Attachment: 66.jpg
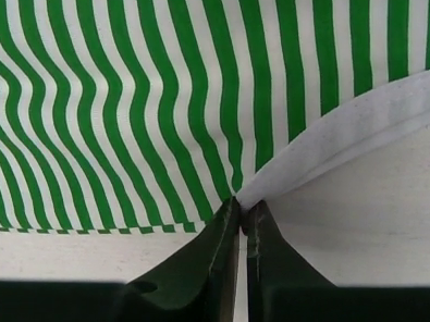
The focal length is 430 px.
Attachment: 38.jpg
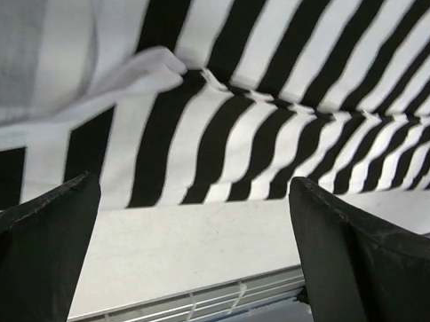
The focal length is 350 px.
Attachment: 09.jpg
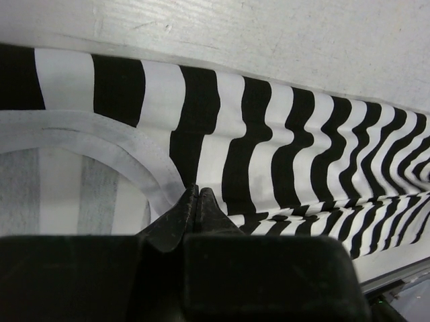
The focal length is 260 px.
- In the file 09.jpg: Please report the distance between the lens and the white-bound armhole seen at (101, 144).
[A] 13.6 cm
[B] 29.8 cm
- A
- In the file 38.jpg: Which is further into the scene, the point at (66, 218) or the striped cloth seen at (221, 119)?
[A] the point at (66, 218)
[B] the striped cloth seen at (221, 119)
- B
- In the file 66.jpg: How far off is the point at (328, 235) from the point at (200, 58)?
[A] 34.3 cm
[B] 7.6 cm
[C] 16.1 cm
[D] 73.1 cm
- B
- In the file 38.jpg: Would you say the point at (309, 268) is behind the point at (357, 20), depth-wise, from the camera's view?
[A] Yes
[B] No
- B
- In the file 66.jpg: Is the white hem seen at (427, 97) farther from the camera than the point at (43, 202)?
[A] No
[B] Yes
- A
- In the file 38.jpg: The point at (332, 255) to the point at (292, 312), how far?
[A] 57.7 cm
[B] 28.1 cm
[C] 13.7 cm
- A
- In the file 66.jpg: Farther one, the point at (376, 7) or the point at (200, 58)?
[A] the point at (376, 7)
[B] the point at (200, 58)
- B
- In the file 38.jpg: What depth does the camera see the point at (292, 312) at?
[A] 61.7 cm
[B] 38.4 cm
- A
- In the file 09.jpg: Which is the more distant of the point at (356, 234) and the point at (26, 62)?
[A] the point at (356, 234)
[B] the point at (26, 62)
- A
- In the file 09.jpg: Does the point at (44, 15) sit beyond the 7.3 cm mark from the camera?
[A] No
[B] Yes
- B
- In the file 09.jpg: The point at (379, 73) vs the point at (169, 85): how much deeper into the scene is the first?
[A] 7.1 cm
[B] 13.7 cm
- A
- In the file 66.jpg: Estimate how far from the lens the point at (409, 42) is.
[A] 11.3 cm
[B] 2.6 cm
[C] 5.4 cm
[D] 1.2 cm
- A
